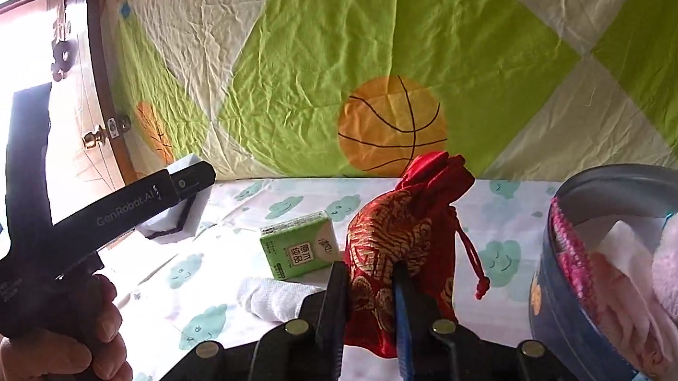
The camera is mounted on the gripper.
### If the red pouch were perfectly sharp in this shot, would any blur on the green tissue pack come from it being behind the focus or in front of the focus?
behind the focus

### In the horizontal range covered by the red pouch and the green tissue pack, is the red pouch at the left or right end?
right

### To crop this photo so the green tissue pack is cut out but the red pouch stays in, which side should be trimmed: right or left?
left

